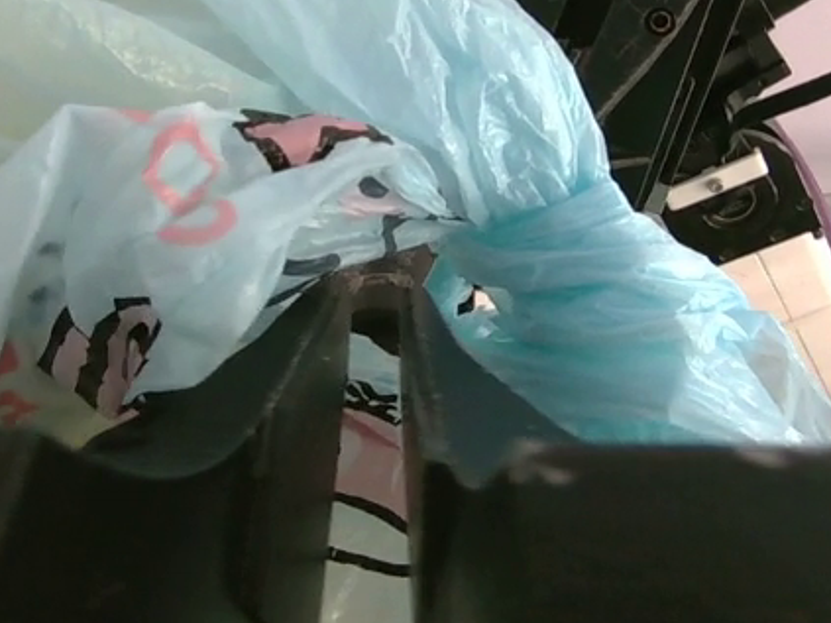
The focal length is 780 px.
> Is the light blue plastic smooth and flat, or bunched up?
It is bunched up and wrinkled.
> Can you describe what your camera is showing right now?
Dark gripper jaws are in front of crumpled plastic bags, one light blue and one whitish with pink and black printing, with black machinery and a tiled floor in the background.
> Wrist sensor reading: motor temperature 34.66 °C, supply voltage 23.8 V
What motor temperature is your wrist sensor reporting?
34.66 °C
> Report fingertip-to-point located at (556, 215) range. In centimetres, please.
roughly 4.0 centimeters
